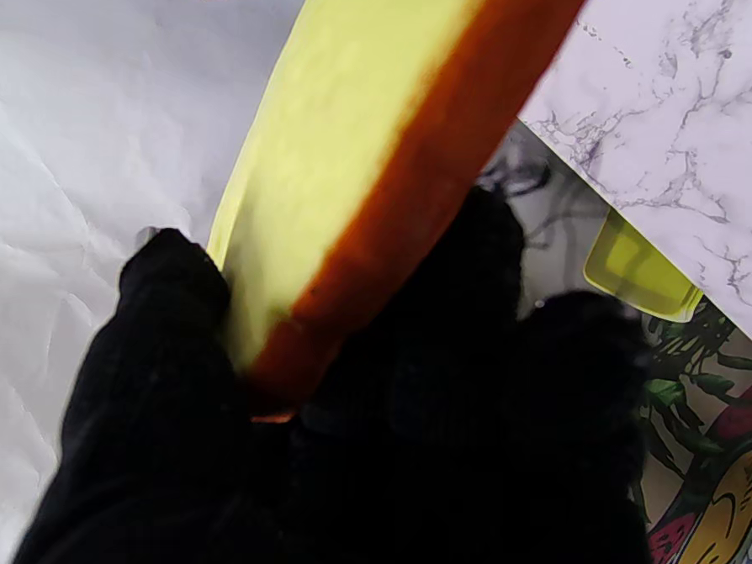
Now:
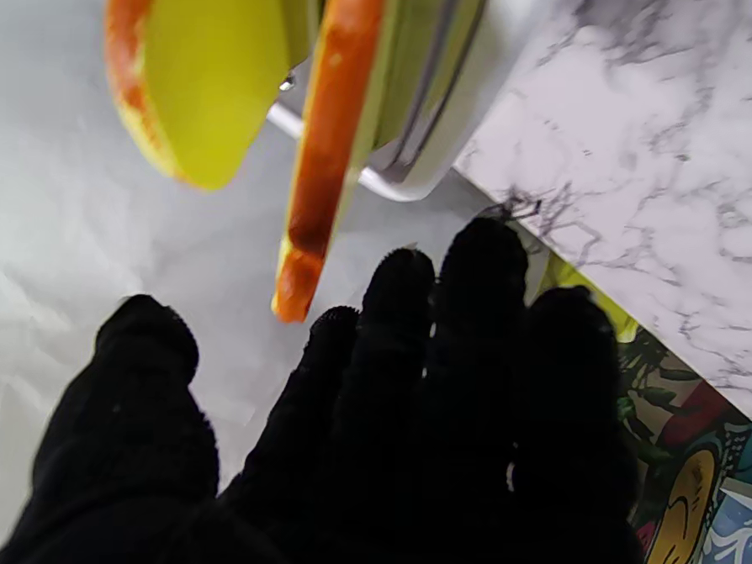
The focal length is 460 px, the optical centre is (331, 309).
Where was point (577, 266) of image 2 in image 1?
[620, 208]
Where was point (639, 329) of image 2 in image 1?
[698, 309]
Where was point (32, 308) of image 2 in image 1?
[90, 233]
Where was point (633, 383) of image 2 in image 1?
[686, 368]
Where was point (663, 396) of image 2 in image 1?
[719, 384]
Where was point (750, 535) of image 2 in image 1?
out of view
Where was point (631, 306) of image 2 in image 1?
[676, 254]
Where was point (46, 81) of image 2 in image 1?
[117, 19]
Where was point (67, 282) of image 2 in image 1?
[123, 212]
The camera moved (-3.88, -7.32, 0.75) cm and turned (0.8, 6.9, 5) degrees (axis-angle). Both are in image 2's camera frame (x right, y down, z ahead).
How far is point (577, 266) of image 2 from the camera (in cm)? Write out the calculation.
Same point in image 1: (620, 208)
Lens distortion: small
Corrected for the turn = (620, 208) rotated by (-0.8, -6.9, -5) degrees = (538, 200)
Parallax in y = 200 - 266 = -66 px
Pixels from centre = 200 - 309 = -109 px
Depth = (focal length * move down - pixels from centre * move ahead) / parallax = (460 * (-7.32) - (-109) * 0.75) / (-66) = (-3367.2 - (-81.75)) / (-66) = -3285.45 / (-66) = 49.8 cm
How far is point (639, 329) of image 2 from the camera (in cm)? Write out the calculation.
Same point in image 1: (698, 309)
Lens distortion: small
Corrected for the turn = (698, 309) rotated by (-0.8, -6.9, -5) degrees = (614, 288)
Parallax in y = 288 - 329 = -41 px
Pixels from centre = 288 - 309 = -21 px
Depth = (focal length * move down - pixels from centre * move ahead) / parallax = (460 * (-7.32) - (-21) * 0.75) / (-41) = (-3367.2 - (-15.75)) / (-41) = -3351.45 / (-41) = 81.7 cm
